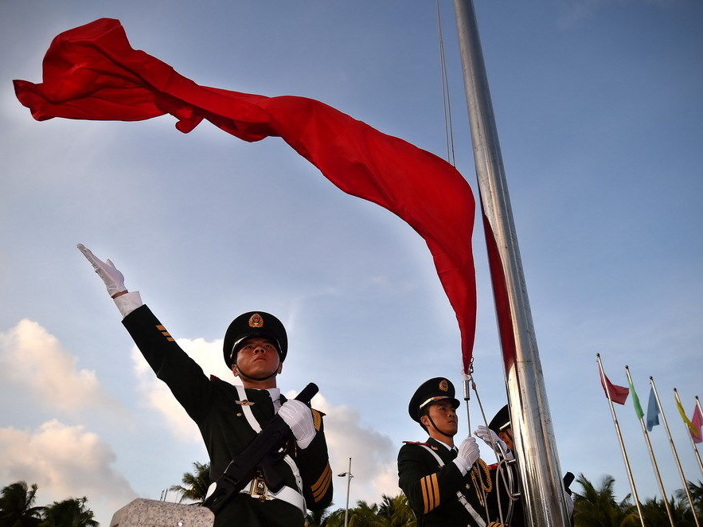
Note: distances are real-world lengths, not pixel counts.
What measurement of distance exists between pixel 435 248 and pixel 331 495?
191cm

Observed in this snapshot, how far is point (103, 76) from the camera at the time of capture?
5114mm

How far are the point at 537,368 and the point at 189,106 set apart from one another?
3731 mm

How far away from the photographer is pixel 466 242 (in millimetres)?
4503

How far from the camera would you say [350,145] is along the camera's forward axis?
16.0 feet

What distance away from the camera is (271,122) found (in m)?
5.03

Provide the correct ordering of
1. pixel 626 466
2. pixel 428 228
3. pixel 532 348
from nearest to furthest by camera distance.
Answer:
pixel 532 348 → pixel 428 228 → pixel 626 466

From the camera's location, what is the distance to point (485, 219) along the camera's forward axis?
4171 mm

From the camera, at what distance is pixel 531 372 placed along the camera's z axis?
346cm

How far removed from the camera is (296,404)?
3.70 metres

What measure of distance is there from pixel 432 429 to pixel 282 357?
1.95 meters

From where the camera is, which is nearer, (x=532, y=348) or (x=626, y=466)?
(x=532, y=348)

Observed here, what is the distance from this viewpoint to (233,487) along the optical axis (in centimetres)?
325

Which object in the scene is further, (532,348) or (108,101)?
(108,101)

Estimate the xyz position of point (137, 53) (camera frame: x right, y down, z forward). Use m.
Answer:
(-1.89, -1.85, 5.10)

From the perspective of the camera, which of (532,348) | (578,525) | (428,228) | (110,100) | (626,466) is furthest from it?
(578,525)

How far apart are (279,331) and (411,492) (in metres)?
1.74

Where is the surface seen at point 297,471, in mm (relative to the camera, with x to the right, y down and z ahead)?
(-340, 1307, 3626)

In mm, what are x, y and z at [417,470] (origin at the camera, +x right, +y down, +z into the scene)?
(570, 1781, 4982)

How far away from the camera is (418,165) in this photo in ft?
15.9

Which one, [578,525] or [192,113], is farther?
[578,525]

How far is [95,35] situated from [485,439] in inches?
185

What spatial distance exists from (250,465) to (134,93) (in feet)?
11.9
